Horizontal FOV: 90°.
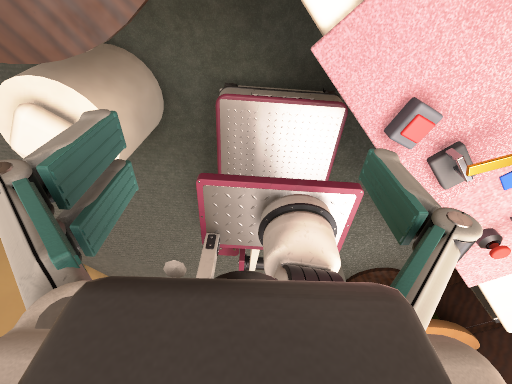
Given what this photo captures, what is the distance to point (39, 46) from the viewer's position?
22.13 inches

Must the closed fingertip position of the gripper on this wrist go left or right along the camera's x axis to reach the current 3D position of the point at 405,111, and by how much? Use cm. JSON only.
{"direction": "right", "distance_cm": 28.6}

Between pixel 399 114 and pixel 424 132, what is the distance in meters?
0.056

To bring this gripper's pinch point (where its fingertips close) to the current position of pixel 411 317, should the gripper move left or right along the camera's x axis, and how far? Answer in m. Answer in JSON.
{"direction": "right", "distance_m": 0.017}

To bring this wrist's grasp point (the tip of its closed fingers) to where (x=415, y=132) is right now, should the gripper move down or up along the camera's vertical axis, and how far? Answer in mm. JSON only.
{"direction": "up", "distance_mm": 94}

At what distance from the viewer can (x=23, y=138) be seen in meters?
0.803

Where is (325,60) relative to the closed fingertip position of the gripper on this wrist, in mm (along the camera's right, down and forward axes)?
(125, -212, 313)

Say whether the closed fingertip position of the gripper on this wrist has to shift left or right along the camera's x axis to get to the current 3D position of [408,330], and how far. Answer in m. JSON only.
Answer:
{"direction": "right", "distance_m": 0.016}

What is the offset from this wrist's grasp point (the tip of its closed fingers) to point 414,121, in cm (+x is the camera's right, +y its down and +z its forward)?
(29.3, -11.1, 33.5)

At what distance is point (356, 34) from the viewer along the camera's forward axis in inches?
16.54

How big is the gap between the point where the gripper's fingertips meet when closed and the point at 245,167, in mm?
1070

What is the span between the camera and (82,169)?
9.4cm

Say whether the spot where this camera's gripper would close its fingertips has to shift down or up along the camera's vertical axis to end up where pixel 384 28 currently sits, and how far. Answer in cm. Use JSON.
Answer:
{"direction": "up", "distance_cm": 24.8}

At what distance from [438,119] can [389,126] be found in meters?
0.080

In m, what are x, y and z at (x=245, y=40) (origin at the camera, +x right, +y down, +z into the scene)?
(-0.045, -0.643, 1.085)

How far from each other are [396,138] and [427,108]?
6.9cm

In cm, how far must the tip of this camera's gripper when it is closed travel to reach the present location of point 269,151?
102.5

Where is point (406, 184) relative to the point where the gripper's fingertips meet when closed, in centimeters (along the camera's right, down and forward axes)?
(6.5, 1.4, -2.8)

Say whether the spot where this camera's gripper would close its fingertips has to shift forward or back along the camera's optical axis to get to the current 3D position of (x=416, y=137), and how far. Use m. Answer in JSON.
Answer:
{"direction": "forward", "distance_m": 0.354}

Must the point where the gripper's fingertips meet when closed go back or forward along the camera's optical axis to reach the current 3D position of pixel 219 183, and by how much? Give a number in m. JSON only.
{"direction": "forward", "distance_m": 0.392}
